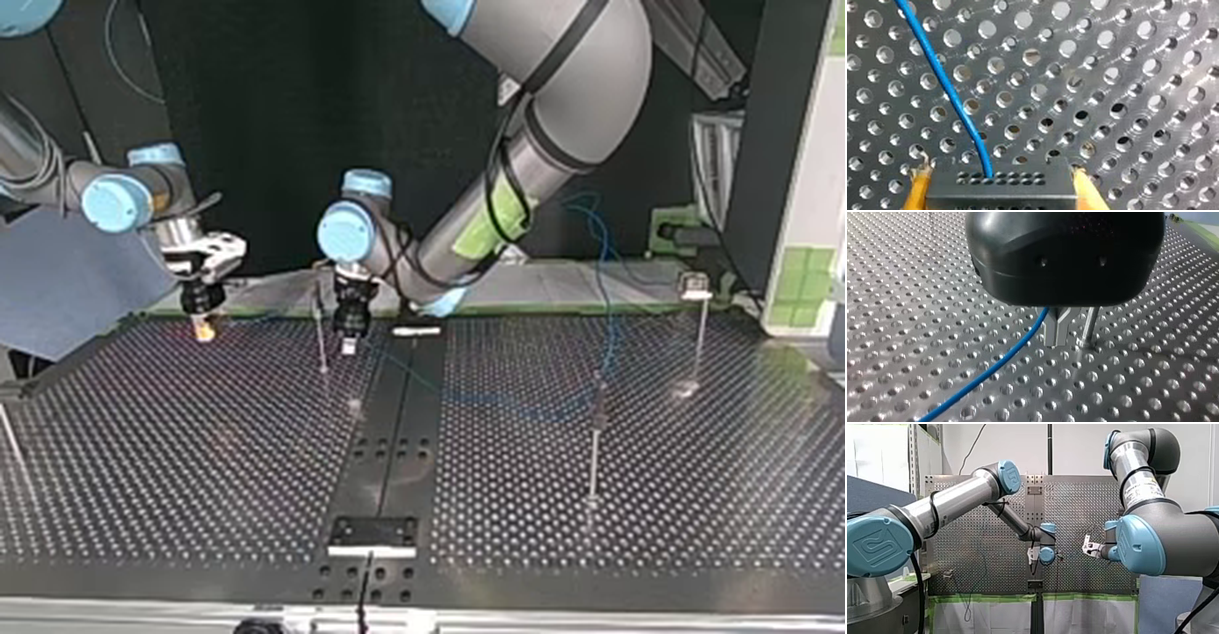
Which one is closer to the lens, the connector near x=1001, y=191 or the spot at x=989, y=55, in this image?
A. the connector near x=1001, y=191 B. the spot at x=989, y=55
A
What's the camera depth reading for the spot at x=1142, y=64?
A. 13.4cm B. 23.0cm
B
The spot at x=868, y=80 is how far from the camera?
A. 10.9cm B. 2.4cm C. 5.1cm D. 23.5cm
D
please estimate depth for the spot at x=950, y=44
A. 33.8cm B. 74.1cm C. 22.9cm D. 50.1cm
C
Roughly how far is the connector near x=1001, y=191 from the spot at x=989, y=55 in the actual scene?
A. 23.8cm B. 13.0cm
B
